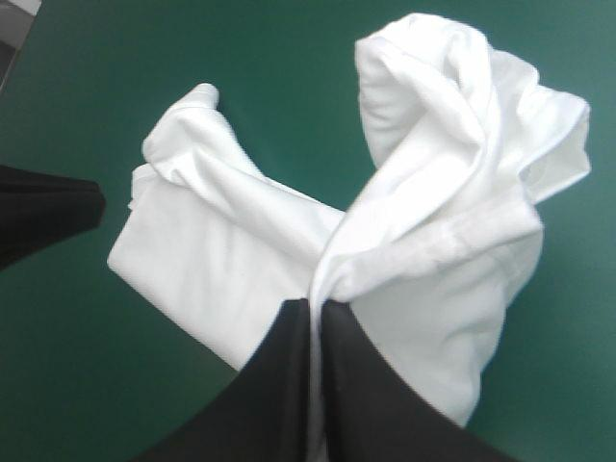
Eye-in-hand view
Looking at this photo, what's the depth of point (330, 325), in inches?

Approximately 4.0 in.

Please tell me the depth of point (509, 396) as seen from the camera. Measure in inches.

Approximately 10.9 in.

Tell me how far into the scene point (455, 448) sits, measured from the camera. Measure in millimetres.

Approximately 61 mm.

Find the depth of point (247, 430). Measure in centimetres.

Approximately 6.6 cm.

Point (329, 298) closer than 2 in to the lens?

Nope.

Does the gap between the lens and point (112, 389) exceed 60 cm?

Nope.

